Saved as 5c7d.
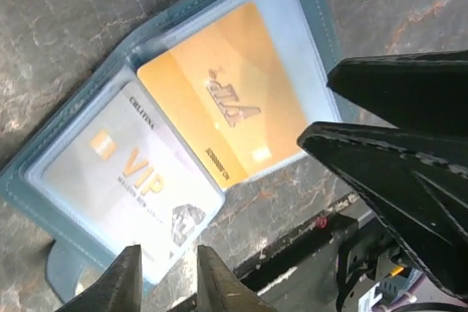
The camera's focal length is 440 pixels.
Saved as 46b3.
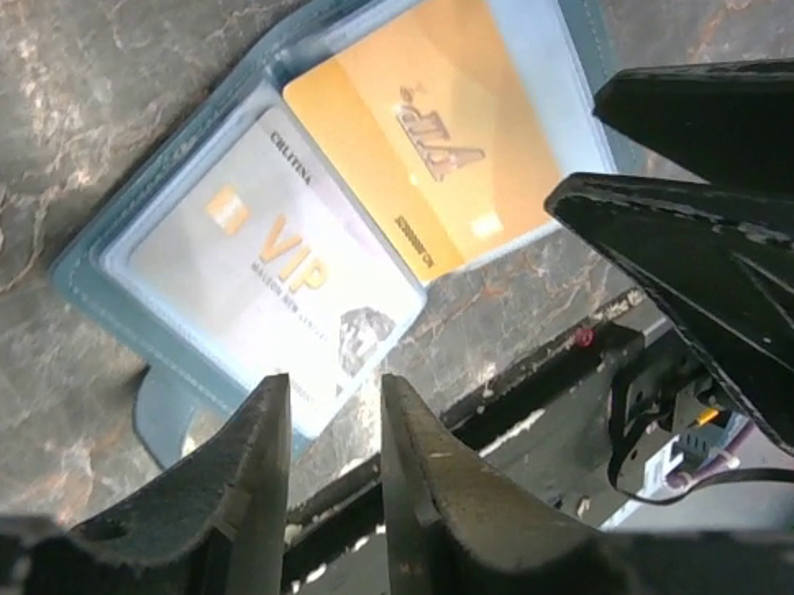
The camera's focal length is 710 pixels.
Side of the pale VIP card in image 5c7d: left.
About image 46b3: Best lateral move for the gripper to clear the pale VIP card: right.
